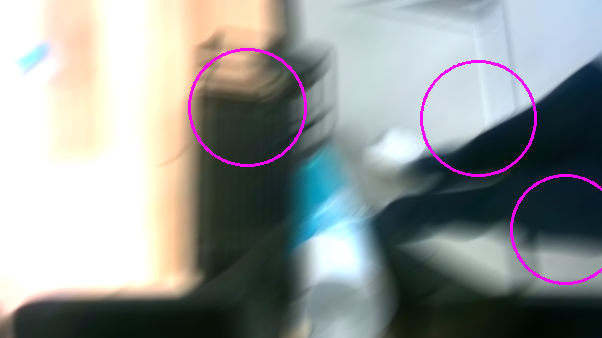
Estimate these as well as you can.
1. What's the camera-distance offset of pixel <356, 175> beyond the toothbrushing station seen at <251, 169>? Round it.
approx. 1.0 m
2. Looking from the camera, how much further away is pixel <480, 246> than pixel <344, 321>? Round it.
approx. 1.3 m
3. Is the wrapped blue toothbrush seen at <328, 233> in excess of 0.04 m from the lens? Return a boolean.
true
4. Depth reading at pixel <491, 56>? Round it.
approx. 1.6 m
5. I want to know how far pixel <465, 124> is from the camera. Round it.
approx. 1.5 m
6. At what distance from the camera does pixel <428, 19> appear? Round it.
approx. 1.5 m
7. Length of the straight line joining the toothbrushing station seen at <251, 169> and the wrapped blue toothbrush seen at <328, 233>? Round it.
approx. 0.2 m
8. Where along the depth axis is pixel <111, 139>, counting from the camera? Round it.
approx. 0.2 m
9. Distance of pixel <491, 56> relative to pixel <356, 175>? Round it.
approx. 1.1 m
